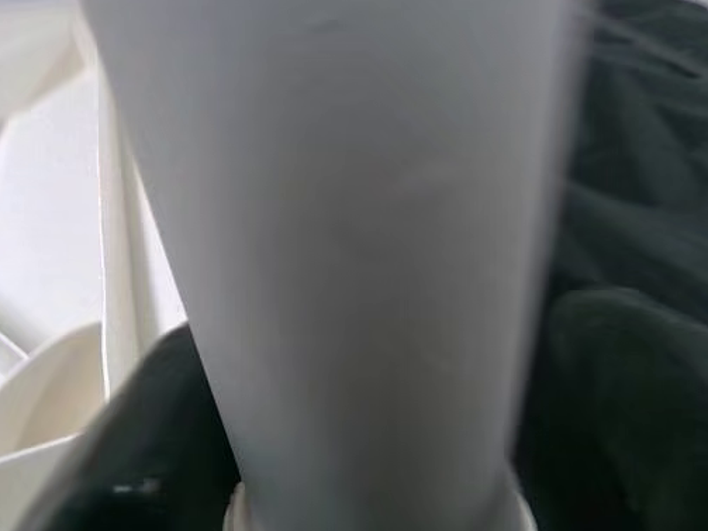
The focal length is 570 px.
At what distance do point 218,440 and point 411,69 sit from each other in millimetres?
46

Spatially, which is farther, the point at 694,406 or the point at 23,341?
the point at 23,341

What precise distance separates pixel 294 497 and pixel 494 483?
0.02 meters

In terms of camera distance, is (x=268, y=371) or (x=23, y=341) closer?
(x=268, y=371)

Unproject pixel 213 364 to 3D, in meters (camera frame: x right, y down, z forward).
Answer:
(-0.016, 0.011, 0.064)

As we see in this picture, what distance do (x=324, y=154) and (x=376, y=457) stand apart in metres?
0.03

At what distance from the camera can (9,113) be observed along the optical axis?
35.5 centimetres

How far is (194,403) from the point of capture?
6.4 cm

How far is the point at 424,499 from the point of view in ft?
0.21

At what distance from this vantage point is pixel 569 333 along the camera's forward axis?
7.6 centimetres

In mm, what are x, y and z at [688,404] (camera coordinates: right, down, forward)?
(38, 16, 64)

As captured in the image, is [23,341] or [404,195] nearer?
[404,195]

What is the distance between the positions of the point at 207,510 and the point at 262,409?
1.3 cm

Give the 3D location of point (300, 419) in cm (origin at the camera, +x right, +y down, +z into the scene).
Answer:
(-0.6, 1.6, 5.9)

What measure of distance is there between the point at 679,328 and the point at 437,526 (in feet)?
0.13

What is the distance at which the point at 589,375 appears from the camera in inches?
2.87

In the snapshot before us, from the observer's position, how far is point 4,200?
0.881 feet

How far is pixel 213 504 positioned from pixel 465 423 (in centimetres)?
2.9

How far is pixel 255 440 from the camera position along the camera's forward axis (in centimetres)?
6.4

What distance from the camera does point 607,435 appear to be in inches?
2.79

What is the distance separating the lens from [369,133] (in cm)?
5.9
